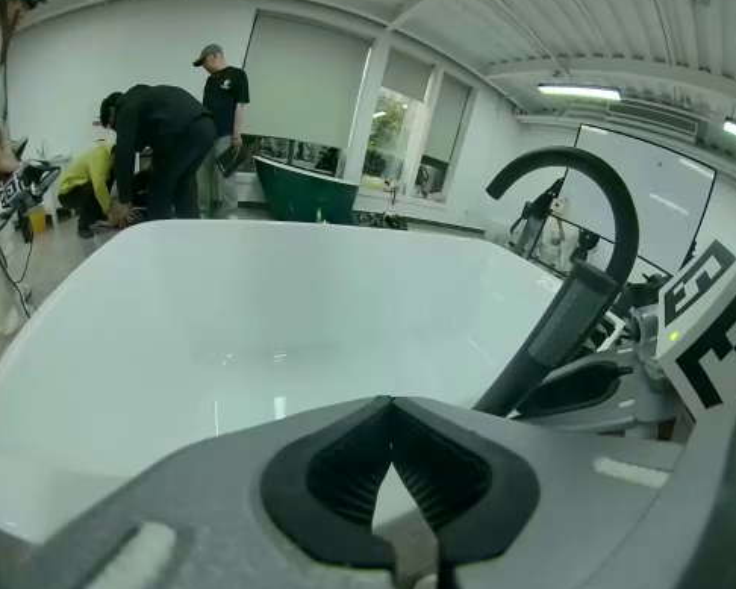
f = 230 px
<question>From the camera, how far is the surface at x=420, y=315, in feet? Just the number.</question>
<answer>3.2</answer>
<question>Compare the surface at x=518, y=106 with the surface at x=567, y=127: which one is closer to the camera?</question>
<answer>surface at x=567, y=127</answer>
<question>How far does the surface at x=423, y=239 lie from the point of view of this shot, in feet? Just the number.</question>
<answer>2.9</answer>
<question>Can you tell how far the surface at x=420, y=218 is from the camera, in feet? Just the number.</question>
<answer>12.5</answer>
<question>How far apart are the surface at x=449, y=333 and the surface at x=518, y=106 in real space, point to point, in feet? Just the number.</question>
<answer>16.1</answer>
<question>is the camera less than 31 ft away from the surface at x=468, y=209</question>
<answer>Yep.</answer>
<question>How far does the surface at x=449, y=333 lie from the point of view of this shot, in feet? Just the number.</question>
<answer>3.5</answer>
